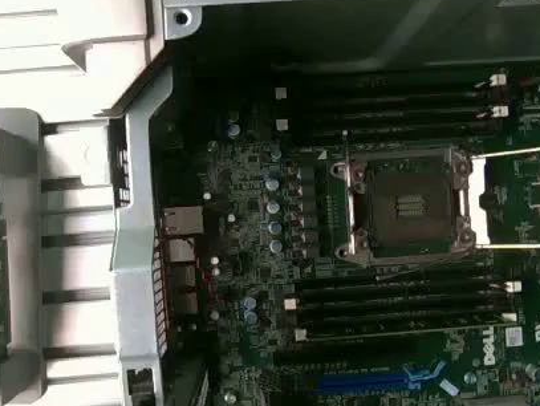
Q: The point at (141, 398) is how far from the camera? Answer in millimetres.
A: 198 millimetres
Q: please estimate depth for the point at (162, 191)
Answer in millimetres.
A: 331 millimetres
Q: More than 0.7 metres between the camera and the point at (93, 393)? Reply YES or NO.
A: NO
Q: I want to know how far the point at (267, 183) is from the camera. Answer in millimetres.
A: 349 millimetres
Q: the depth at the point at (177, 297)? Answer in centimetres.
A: 33.3 centimetres
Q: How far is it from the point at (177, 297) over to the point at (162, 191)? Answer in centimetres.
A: 6.9 centimetres
